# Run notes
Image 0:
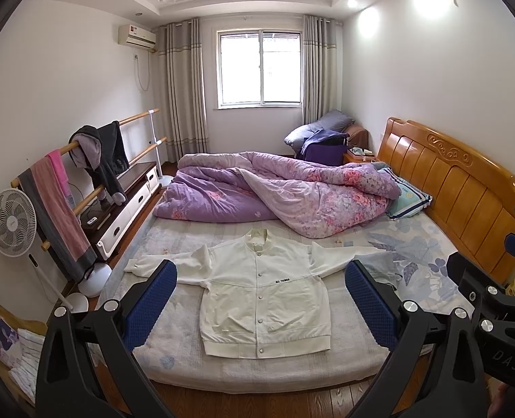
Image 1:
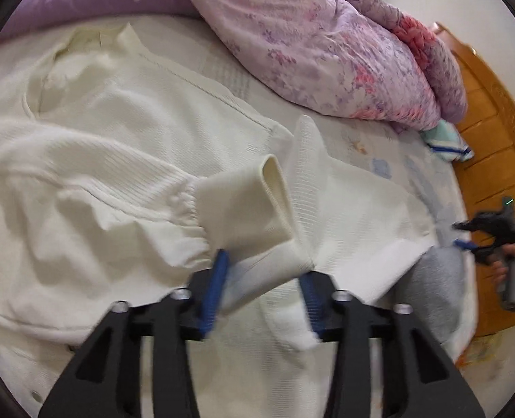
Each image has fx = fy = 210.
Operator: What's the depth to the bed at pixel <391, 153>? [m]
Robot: 0.373
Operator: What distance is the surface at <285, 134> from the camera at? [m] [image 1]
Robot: 0.241
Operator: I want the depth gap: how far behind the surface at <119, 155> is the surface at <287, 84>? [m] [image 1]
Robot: 0.119
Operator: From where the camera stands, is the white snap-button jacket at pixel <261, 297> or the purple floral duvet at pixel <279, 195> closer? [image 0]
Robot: white snap-button jacket
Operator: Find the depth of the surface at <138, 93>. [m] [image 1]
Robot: 0.172
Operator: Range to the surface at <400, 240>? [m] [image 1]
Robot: 0.264
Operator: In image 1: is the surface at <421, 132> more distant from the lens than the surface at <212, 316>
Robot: Yes
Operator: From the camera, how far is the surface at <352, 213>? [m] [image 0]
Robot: 1.140
